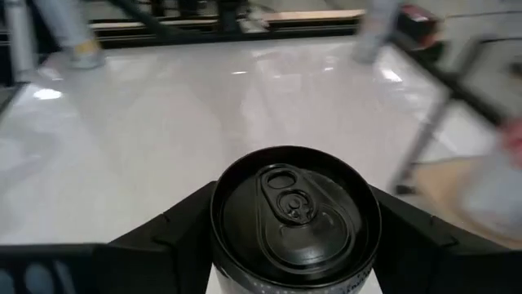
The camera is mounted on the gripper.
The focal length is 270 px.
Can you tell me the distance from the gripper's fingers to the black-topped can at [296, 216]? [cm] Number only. 2.5
